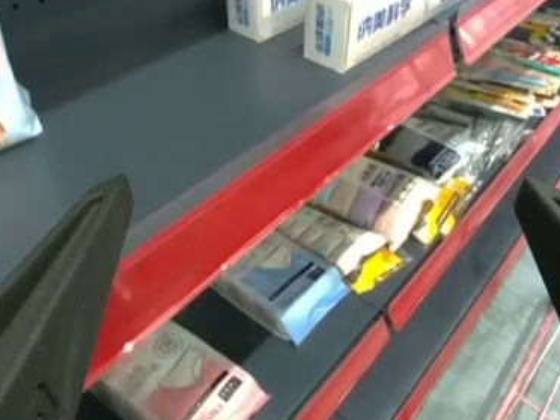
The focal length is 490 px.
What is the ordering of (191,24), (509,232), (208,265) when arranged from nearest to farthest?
(208,265)
(191,24)
(509,232)

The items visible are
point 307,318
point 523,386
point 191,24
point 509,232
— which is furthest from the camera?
point 509,232

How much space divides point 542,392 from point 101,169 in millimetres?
1190

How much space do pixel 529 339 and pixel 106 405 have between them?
3.458 feet

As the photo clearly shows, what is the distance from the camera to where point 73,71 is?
1.235 feet

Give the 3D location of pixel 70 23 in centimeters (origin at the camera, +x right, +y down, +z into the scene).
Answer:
(-19.1, -16.9, 45.4)

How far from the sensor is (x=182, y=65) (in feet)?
1.232

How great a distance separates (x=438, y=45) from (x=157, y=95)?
0.232 meters

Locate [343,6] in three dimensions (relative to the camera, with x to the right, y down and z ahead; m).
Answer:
(0.042, -0.133, 0.324)

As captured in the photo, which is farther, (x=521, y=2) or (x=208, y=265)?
(x=521, y=2)

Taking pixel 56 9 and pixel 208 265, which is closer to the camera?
pixel 208 265

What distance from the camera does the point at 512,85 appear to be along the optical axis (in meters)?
1.103

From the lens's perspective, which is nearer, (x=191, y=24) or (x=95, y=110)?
(x=95, y=110)

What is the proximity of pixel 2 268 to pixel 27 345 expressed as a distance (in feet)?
0.554

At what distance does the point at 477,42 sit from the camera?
1.476ft

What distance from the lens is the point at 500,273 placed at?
1280 millimetres

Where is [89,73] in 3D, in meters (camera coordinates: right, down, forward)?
(-0.142, -0.102, 0.373)

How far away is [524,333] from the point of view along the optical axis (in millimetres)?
1248

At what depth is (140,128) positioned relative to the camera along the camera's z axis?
1.010 feet

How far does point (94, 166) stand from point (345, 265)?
0.495 meters

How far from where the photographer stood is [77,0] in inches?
18.94

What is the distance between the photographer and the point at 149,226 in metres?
0.242

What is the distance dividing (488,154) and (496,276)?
47.5cm
